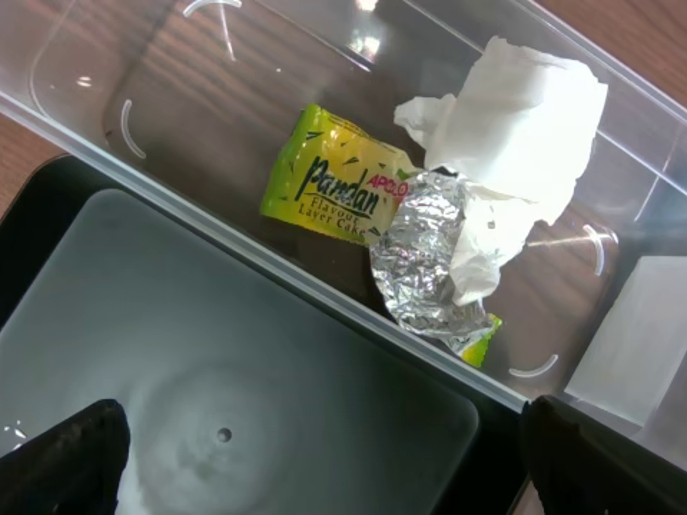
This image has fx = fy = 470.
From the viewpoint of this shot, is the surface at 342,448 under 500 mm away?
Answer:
yes
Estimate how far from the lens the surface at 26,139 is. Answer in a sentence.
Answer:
The range from the camera to the surface at 26,139 is 22.9 cm.
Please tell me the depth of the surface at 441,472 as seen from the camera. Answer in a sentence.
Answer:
The camera sees the surface at 441,472 at a depth of 26.2 cm.
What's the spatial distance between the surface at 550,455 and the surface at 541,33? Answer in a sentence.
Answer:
From the surface at 550,455 to the surface at 541,33 it is 15.3 cm.
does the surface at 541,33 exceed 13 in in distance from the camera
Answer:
no
